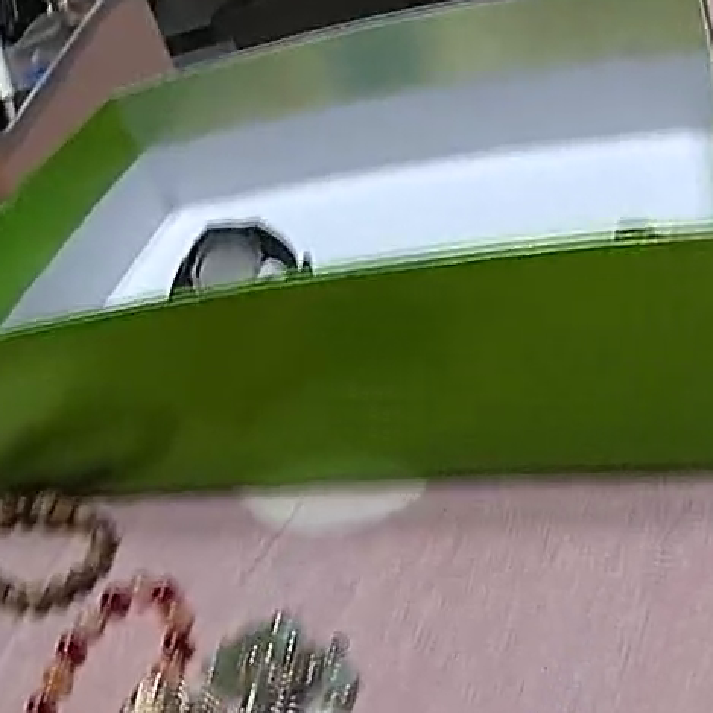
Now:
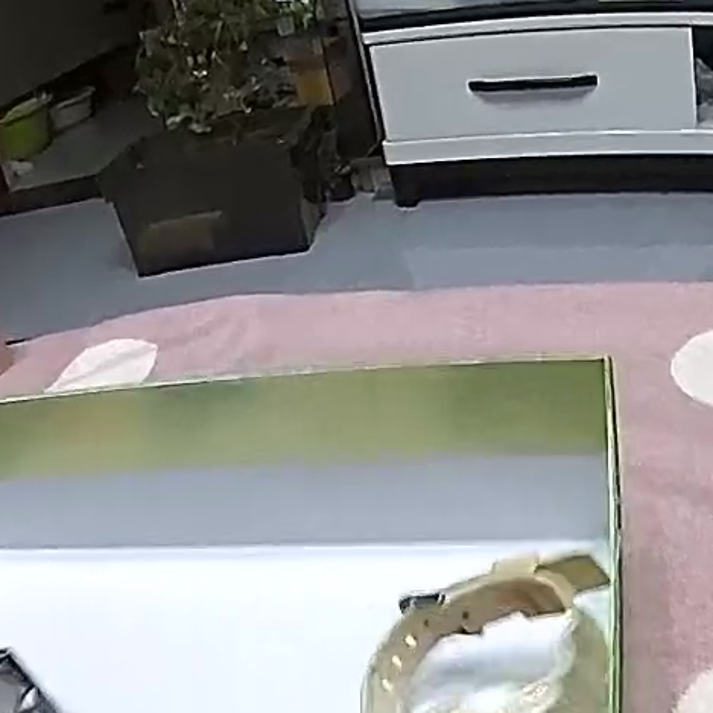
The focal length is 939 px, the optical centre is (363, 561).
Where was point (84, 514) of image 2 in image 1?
[287, 154]
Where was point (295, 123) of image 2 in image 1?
out of view
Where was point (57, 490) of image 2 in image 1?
[264, 134]
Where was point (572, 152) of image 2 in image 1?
out of view
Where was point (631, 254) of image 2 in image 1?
out of view
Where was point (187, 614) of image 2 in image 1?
[383, 206]
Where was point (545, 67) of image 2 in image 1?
out of view
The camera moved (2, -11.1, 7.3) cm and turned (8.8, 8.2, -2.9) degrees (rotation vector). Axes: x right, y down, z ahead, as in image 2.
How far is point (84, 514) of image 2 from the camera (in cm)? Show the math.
In image 1: (287, 154)
Lens distortion: too large to triangulate
Depth by eye ≈ 34.8 cm
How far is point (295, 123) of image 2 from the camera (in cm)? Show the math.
In image 1: out of view, so can't triangulate
Depth by eye ≈ 161.8 cm
